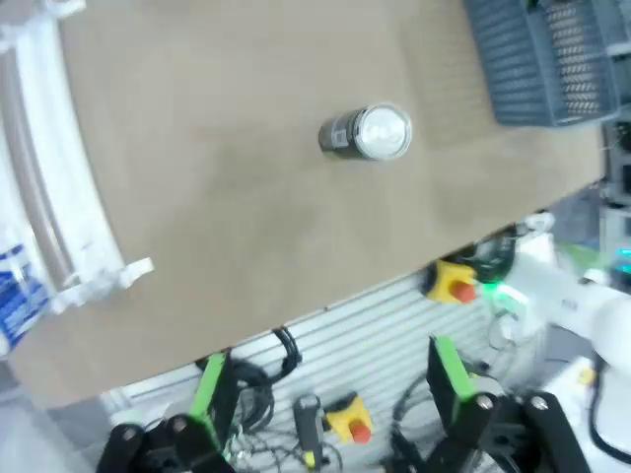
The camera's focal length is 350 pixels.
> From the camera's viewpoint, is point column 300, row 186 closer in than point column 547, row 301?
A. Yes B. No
A
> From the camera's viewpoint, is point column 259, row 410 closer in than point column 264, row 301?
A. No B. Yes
A
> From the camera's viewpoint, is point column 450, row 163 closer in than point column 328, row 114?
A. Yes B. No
B
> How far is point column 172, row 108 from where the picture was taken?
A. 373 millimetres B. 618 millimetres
A
